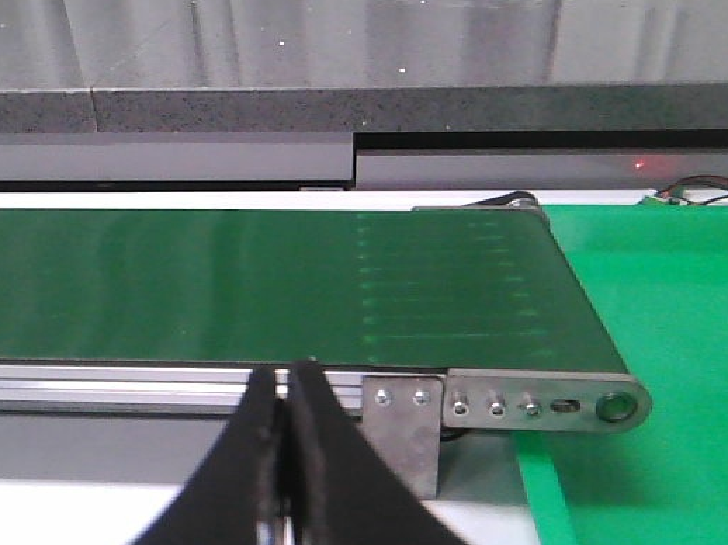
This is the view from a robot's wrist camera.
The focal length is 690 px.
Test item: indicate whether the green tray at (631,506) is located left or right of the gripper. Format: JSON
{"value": "right"}
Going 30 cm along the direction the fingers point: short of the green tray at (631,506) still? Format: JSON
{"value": false}
